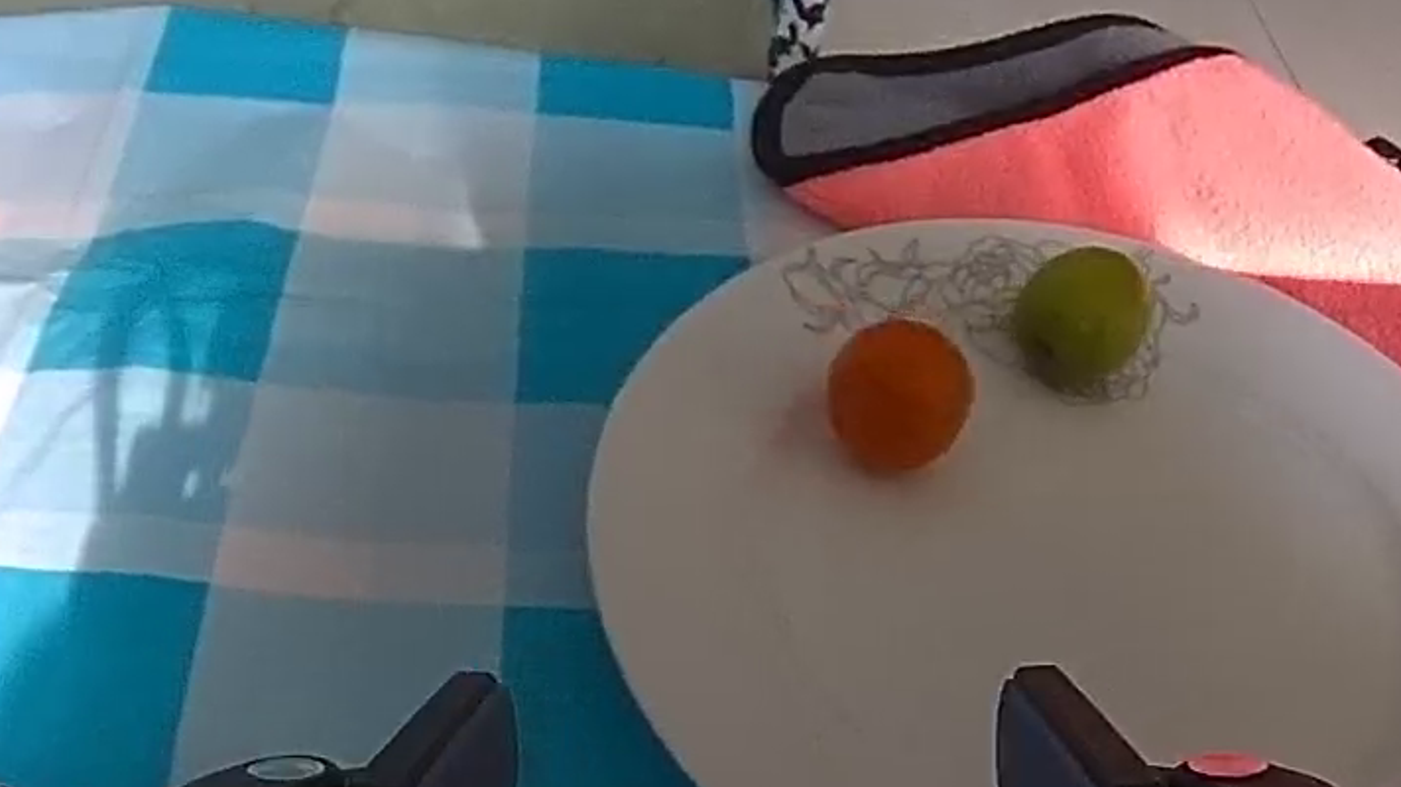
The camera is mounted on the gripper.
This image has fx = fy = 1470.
> If the robot turned its wrist camera as little as possible so that the white plate at pixel (1157, 665) just slipped out of view, would it turn right or left?
left
> For a person standing where the camera is and facing the same way, which hand, right or left, is nearer to the white plate at pixel (1157, 665)?
right
> Which image half, right or left, should the arm drop a lid in so it shares a side with the green fruit at pixel (1083, 315)?
right
> Compared with panning right, does panning the camera left carry less or more chance of the green fruit at pixel (1083, 315) blocking the middle of the view?
less
